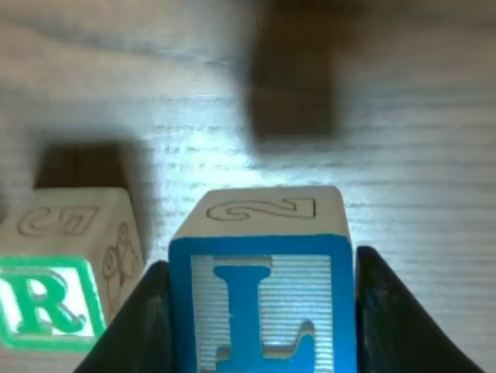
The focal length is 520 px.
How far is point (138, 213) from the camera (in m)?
0.149
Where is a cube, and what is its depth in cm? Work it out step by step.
Pixel: (260, 247)
Opposite edges: (172, 293), (352, 293)
Span in pixels = 352 - 172 = 180 px
Physical span ≈ 2.8 cm
Distance = focal length · physical span / span in pixels = 520 · 2.8 / 180 = 8.1 cm
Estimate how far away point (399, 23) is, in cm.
12.0
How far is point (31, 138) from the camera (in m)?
0.143
